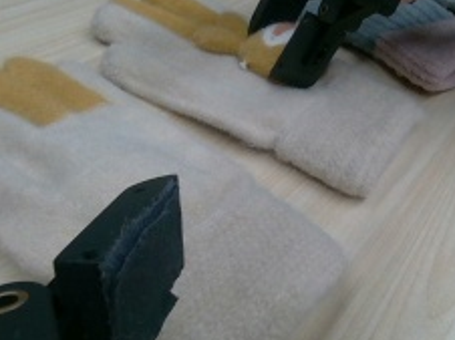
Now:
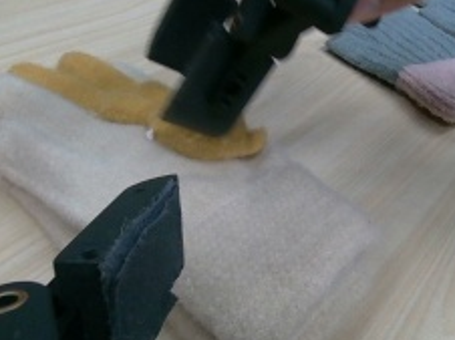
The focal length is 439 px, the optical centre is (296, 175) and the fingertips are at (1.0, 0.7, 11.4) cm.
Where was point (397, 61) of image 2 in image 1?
[374, 28]
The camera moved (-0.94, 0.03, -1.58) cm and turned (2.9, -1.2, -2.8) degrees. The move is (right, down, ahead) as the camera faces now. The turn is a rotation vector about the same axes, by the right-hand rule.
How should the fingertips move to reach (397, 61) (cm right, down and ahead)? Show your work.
Same point in image 1: (374, 28)
Lens distortion: small
Without the rotation = (374, 28) rotated by (-2.9, 1.2, 2.8) degrees = (389, 56)
Parallax in x = 389 - 397 = -8 px, too small to triangulate
Estimated depth ~ 30.5 cm
Right of the camera = (x - centre x) * depth / focal length = (397 - 296) * 30.5 / 439 = 7.0 cm
Down from the camera = (y - centre y) * depth / focal length = (61 - 175) * 30.5 / 439 = -7.9 cm
Offset = (right, down, depth) - fingertips = (7.0, -7.9, 30.5) - (1.0, 0.7, 11.4) = (6.0, -8.6, 19.1) cm
Between the fingers? no
